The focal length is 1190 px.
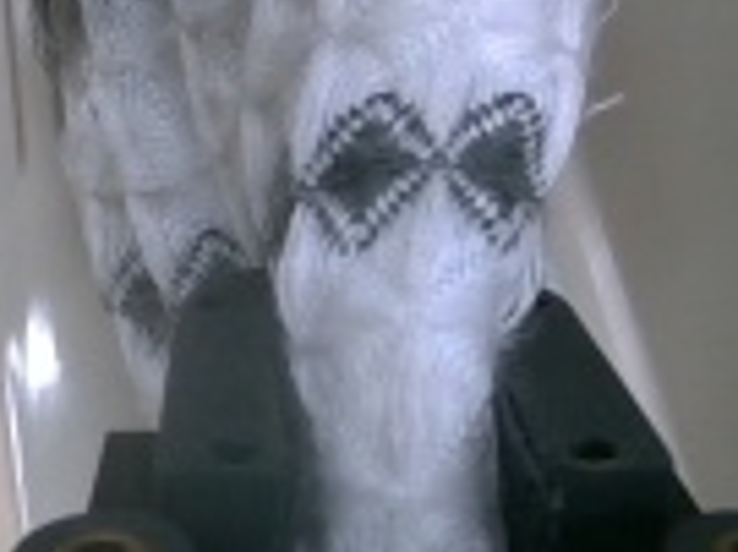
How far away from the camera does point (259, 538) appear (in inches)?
2.96

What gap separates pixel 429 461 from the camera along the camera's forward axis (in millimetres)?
84

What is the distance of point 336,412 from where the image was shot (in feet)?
0.279

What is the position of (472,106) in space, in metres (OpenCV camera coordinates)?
(0.007, -0.012, 0.087)

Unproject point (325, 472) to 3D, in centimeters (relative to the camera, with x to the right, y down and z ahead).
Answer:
(-0.3, 1.4, 8.4)

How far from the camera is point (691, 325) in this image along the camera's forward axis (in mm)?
149

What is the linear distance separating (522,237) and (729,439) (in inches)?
2.99

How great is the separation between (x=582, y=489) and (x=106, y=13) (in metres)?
0.053

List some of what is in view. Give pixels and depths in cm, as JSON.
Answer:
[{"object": "patterned white cloth", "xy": [325, 51], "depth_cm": 8.6}]

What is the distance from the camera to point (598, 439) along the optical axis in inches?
3.17

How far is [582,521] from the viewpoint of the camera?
7.6 centimetres

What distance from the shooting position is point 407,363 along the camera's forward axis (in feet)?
0.279

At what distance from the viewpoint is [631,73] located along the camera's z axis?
14.8cm
